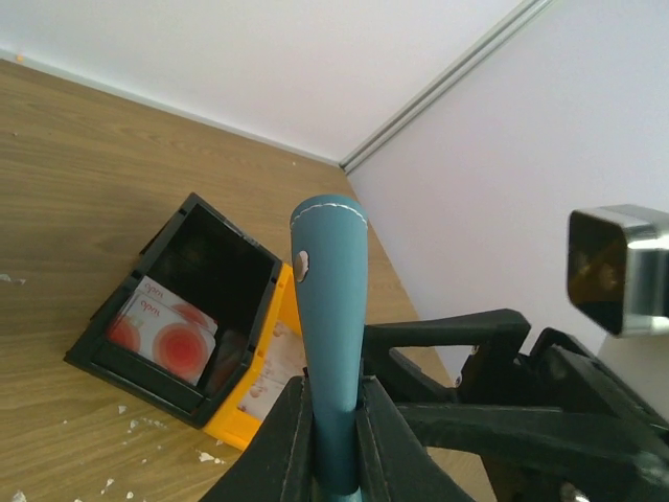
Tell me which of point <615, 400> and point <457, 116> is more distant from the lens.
point <457, 116>
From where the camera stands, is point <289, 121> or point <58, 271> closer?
point <58, 271>
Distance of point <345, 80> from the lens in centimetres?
71.1
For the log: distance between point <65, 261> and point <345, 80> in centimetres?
53.6
